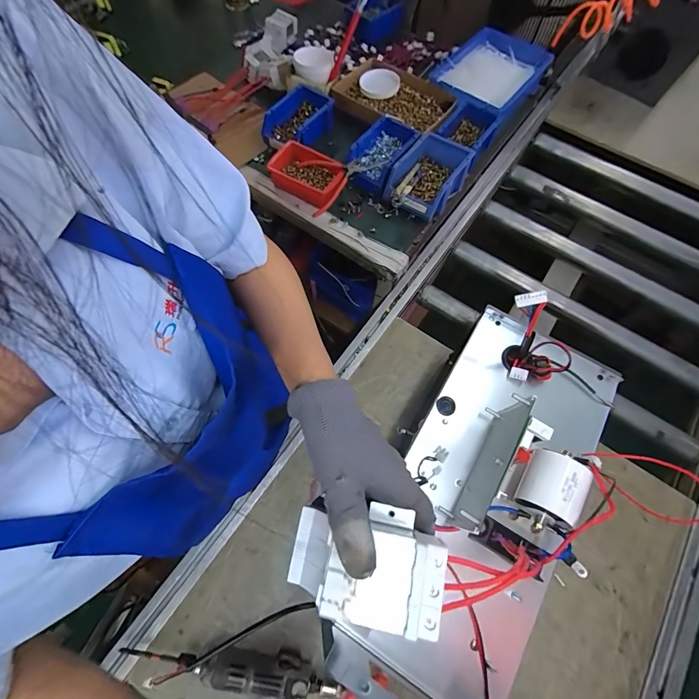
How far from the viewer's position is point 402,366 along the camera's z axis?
2.273 feet

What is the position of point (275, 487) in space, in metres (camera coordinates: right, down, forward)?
(-0.121, 0.224, 0.592)

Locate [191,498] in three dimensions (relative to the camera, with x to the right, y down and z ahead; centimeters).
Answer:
(-13.5, 12.7, 30.9)

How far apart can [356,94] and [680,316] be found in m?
0.915

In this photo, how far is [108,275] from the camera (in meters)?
0.212

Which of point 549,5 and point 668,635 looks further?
point 549,5

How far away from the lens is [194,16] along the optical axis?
1.368 metres

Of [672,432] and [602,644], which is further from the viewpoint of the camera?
[672,432]

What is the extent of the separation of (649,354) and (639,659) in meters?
0.523

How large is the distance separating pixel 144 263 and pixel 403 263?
58.3cm

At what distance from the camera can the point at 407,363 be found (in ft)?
2.278

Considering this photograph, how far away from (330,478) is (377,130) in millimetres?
830

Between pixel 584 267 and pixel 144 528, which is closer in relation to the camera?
pixel 144 528

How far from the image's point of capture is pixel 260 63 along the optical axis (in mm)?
908

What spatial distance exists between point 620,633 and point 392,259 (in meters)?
0.713

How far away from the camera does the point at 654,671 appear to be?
0.522m

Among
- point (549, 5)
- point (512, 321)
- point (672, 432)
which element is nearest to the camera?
point (512, 321)

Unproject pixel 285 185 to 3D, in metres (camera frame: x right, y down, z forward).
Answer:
(-0.139, -0.356, 0.788)

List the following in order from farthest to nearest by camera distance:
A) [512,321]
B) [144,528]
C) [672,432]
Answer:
[672,432] > [512,321] > [144,528]

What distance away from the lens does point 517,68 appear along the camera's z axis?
37.29 inches

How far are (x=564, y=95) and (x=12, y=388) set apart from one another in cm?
133.8

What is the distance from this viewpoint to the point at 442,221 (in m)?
0.821

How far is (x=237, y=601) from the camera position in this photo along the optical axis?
538 millimetres
